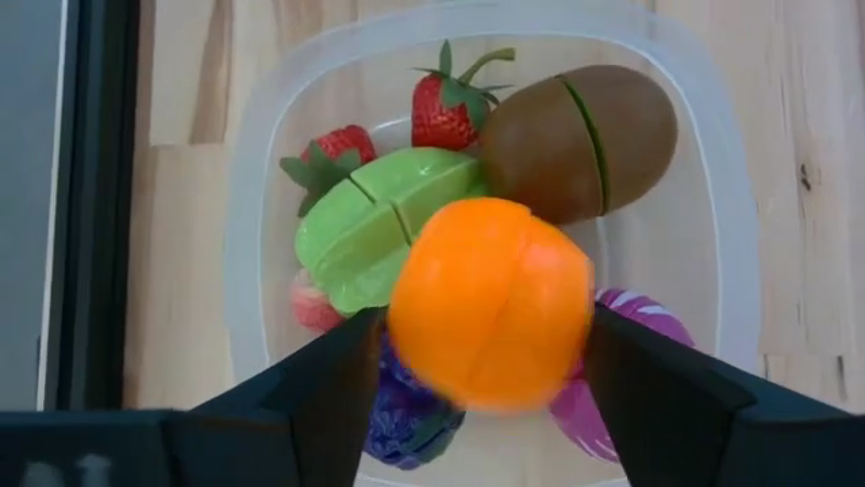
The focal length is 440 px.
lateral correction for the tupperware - right 9 cm
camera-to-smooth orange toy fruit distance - 9 cm
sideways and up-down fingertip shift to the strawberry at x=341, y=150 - left 5 cm, up 3 cm
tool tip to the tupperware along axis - 7 cm
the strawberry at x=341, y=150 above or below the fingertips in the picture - above
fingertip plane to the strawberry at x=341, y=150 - 7 cm
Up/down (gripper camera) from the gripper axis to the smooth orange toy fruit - up
